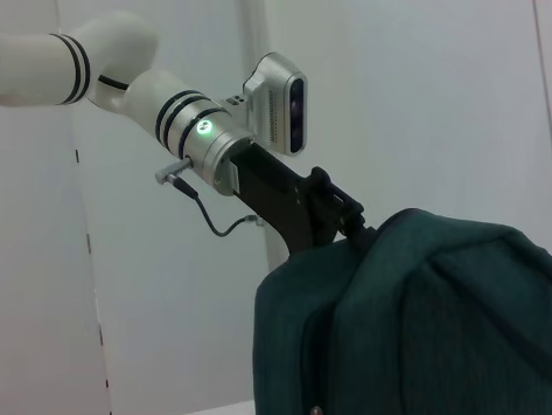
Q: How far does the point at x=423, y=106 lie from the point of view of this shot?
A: 0.89 meters
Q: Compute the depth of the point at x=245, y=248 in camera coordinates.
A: 1.41 meters
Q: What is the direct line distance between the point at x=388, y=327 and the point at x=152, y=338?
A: 1.09 meters
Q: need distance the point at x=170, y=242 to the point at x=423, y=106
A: 0.68 meters
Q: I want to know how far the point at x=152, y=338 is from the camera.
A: 1.43 meters
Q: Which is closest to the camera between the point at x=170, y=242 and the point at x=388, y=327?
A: the point at x=388, y=327
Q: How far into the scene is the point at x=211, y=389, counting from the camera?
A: 1.42 meters
